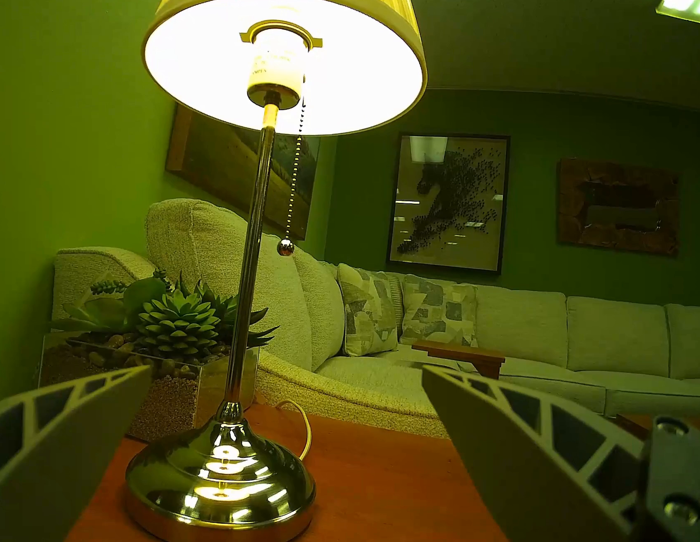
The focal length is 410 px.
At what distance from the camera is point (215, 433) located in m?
0.291

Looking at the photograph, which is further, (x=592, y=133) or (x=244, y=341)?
(x=592, y=133)

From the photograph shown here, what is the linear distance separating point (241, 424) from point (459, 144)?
3033mm

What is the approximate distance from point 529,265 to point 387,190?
1122mm

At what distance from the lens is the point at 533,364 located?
228.8 cm

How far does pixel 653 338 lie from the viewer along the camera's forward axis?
2432 millimetres

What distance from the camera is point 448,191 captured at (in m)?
2.975

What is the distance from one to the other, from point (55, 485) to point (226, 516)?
21.4 centimetres

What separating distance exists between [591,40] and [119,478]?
10.158 feet

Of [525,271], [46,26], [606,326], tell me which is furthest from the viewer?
[525,271]

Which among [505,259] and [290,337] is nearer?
[290,337]

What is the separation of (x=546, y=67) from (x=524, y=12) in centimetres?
57.5

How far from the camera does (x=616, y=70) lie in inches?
101.55

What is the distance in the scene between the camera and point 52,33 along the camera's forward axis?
63.2 centimetres

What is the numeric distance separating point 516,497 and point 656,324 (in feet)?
10.073

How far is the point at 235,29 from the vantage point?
12.02 inches

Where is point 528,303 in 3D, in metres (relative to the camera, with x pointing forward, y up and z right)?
(2.577, -0.201, 1.117)

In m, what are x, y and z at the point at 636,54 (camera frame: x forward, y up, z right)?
(2.370, 1.362, 1.863)

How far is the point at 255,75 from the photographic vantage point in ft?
0.985

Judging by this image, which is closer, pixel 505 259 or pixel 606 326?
pixel 606 326

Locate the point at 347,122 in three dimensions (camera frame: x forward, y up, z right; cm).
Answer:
(39.9, 14.9, 0.0)

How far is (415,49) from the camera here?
269 millimetres

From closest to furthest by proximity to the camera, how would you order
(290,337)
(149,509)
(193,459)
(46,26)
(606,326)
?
(149,509) < (193,459) < (46,26) < (290,337) < (606,326)
